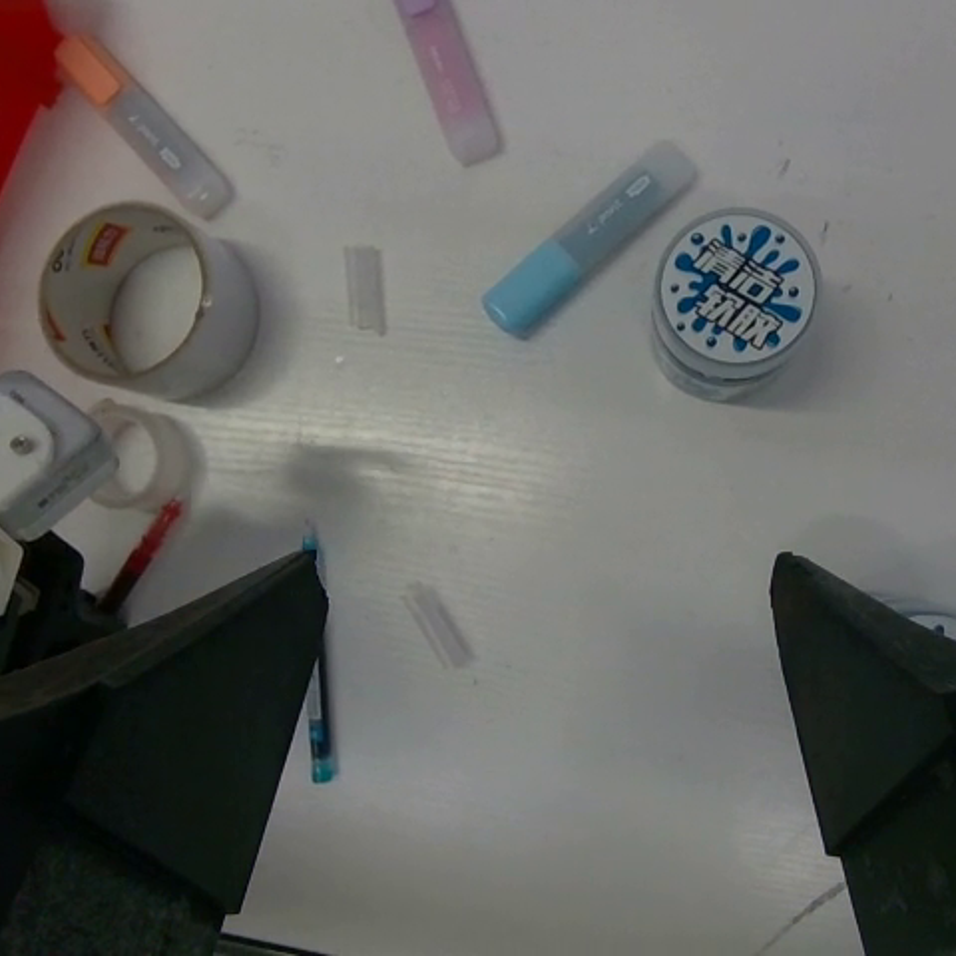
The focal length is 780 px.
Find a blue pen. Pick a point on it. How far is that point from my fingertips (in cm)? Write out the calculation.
Where the fingertips would meet: pixel (544, 573), depth ≈ 14.9 cm
Blue pen: pixel (554, 269), depth ≈ 36.0 cm
Ahead = object depth − fingertip depth = 36.0 − 14.9 = 21.1 cm
Right of the fingertips ≈ -0.4 cm
Down from the fingertips ≈ -11.2 cm
Straight-line distance = √(ahead² + right² + down²) = √(21.1² + (-0.4)² + (-11.2)²) = 23.9 cm
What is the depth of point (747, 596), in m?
0.357
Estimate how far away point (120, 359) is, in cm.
39.0
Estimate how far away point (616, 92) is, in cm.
38.0
